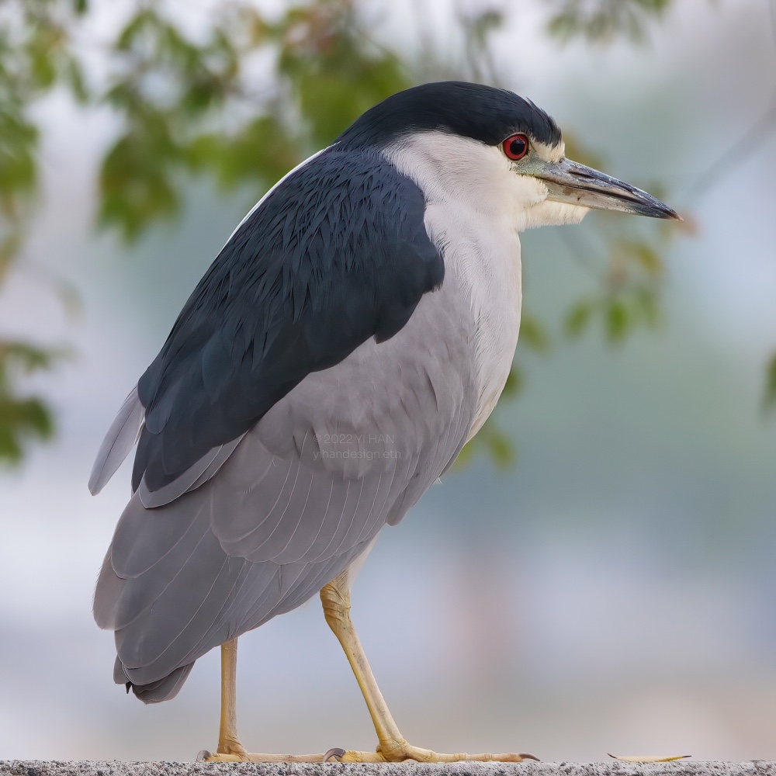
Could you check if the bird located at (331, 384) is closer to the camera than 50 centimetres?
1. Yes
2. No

2

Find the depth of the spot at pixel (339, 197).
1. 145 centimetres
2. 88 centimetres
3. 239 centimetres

2

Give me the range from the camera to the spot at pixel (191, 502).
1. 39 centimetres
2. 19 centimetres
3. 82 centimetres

3

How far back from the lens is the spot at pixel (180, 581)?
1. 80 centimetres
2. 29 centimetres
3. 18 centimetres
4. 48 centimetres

1

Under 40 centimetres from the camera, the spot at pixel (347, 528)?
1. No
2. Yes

1

